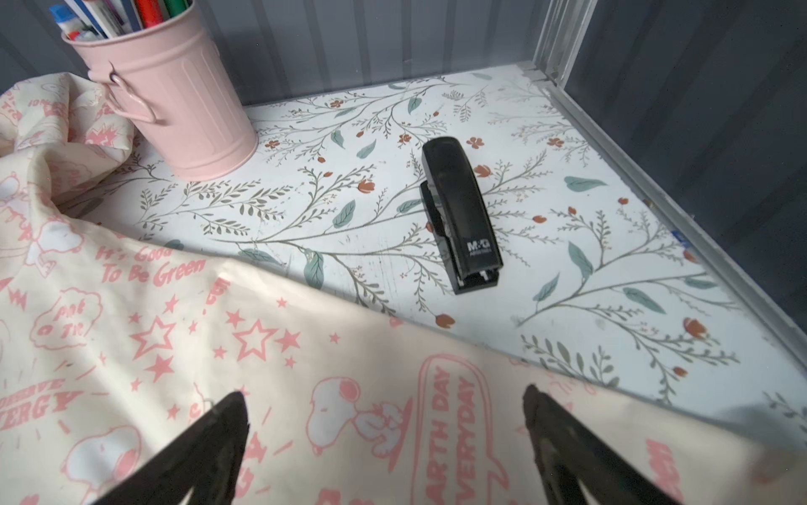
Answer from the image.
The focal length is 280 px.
The black stapler at (461, 213) lies ahead of the gripper tips, along the gripper axis, by eleven centimetres.
To line up with the black stapler at (461, 213), the gripper must shift right.
